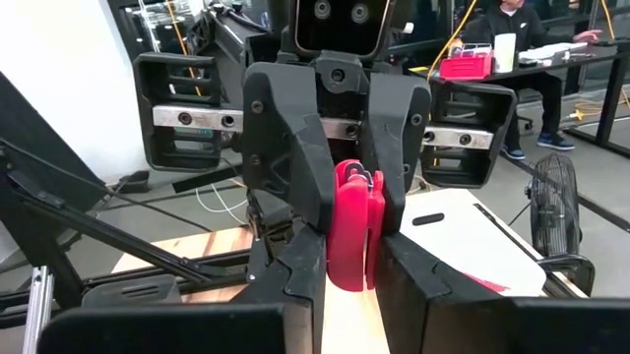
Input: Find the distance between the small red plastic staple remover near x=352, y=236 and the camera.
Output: approx. 9 centimetres
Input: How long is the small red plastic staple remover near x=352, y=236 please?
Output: approx. 4 centimetres
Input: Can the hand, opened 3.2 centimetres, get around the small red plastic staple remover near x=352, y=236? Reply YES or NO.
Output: YES
